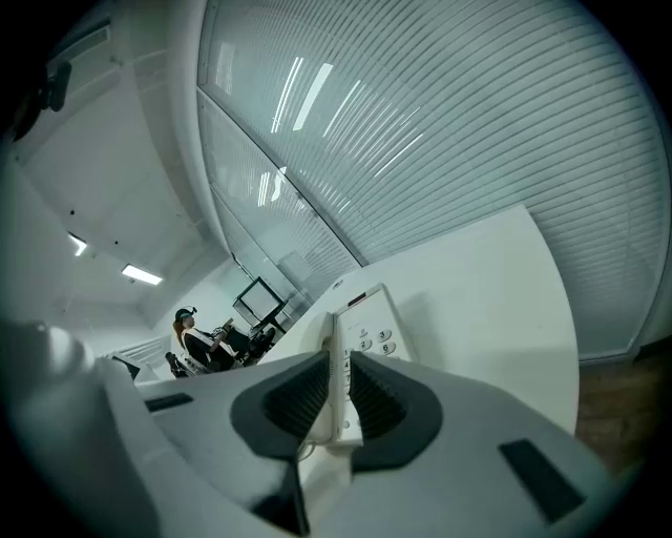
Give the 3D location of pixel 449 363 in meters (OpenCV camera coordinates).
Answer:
(0.134, 0.112, 0.150)

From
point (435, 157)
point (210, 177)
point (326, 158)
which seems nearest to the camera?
point (435, 157)

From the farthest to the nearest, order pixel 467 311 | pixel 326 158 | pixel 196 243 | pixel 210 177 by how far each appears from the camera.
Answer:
pixel 196 243, pixel 210 177, pixel 326 158, pixel 467 311

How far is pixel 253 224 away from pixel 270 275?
3.336 ft

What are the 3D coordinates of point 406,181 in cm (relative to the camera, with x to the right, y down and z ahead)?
(19.5, -24.9, 39.2)

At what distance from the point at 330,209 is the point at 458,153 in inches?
19.70

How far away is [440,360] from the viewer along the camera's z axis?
162 mm

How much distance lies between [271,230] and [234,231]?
50.59 inches

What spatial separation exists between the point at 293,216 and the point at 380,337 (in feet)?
2.661

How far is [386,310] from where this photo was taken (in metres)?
0.214

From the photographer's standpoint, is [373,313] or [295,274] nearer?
[373,313]

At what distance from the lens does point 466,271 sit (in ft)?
0.797

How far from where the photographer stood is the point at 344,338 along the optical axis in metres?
0.230

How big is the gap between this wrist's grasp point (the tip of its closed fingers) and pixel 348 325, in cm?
14.7

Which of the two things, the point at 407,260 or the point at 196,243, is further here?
the point at 196,243

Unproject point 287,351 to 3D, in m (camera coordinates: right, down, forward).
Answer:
(-0.178, 0.289, 0.510)

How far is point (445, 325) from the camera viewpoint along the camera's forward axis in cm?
19.8

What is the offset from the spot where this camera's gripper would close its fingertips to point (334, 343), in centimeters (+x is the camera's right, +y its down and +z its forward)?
(0.2, 6.3, 13.1)

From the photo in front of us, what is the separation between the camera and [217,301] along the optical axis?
3628 mm

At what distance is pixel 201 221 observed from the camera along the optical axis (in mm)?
3076

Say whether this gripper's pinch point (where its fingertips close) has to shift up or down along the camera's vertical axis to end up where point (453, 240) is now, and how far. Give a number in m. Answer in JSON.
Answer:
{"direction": "up", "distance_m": 0.128}

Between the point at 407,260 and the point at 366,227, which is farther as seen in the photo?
the point at 366,227

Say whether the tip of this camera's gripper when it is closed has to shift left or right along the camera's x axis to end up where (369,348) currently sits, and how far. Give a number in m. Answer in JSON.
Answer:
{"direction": "right", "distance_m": 0.047}

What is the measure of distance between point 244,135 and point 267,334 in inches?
110.44

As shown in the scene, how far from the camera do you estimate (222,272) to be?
3.844 meters

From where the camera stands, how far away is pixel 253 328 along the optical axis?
2.035 meters

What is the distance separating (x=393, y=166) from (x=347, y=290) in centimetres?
45.7
